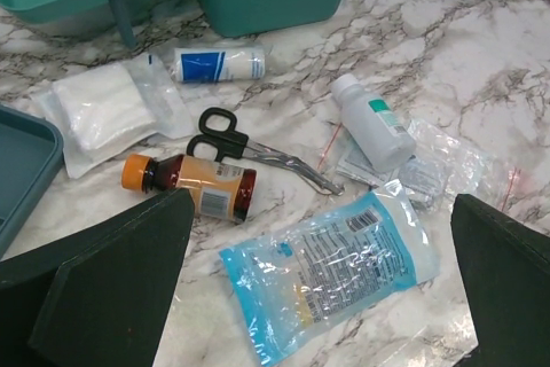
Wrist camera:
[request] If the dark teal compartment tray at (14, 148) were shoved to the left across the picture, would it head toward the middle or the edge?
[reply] the edge
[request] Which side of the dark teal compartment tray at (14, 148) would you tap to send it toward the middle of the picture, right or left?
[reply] left
